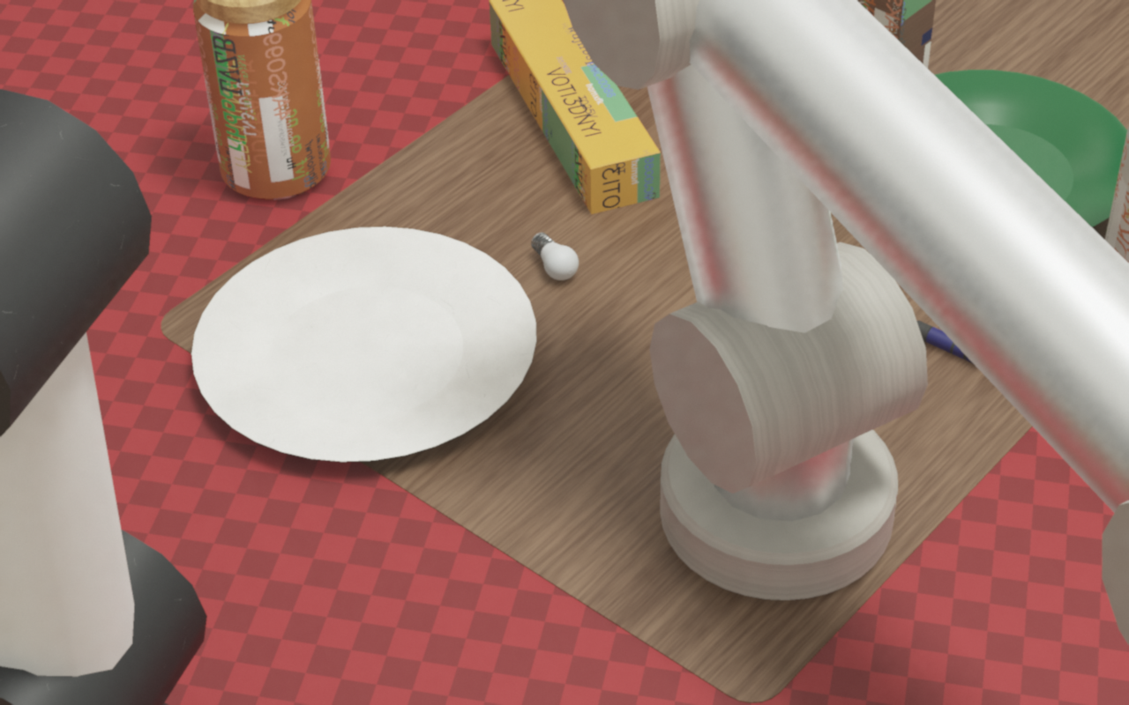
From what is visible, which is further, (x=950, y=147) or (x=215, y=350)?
(x=215, y=350)

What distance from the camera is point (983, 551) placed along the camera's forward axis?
3.532ft

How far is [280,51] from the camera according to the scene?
1221mm

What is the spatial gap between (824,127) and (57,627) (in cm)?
36.7

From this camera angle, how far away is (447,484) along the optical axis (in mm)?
1118

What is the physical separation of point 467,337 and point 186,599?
1.144ft

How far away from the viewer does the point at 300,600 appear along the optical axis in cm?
106.2

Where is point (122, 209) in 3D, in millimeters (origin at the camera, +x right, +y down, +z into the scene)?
(-153, -50, 721)

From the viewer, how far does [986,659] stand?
102.5 cm

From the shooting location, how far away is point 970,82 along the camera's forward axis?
134.5cm

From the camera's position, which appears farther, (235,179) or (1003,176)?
(235,179)

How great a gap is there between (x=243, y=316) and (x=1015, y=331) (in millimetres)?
541

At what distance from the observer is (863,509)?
1051 mm

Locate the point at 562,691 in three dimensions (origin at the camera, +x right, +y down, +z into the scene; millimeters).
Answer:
(-1, 166, 1016)

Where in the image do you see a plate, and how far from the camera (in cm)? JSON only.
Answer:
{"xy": [363, 344], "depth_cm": 119.4}

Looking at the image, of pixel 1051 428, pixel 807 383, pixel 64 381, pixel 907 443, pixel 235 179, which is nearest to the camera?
pixel 64 381

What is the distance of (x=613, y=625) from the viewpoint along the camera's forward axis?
3.431ft

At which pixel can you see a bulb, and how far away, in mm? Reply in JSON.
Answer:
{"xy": [556, 257], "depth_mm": 1223}

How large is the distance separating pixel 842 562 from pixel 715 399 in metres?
0.119
